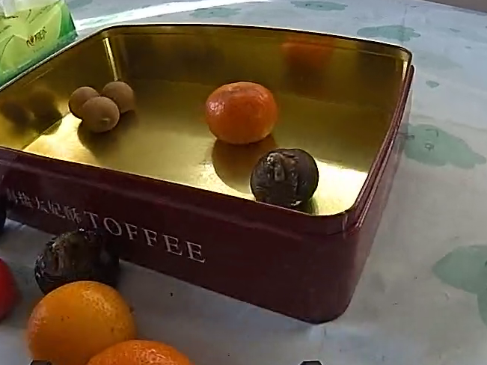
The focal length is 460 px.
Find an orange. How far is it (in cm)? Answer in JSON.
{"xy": [79, 318], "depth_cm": 15.4}
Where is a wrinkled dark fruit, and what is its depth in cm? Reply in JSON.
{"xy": [79, 253], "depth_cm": 19.0}
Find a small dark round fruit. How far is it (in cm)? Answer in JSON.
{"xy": [283, 179], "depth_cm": 20.9}
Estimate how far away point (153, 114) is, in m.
0.32
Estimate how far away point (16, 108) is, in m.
0.29
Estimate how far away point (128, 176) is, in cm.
17.3
